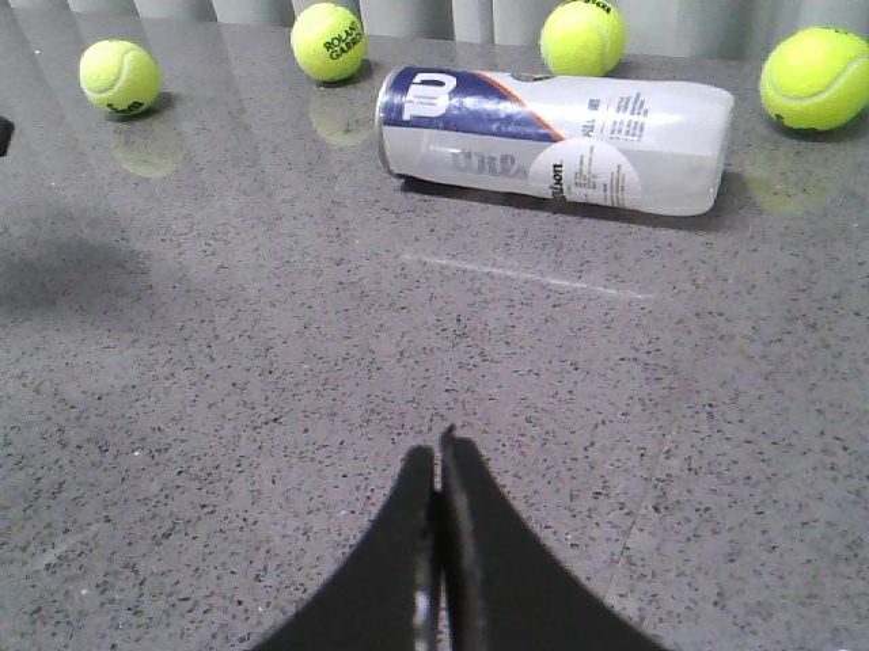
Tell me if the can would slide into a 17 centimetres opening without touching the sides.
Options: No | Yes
Yes
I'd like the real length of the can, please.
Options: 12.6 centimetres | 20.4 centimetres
20.4 centimetres
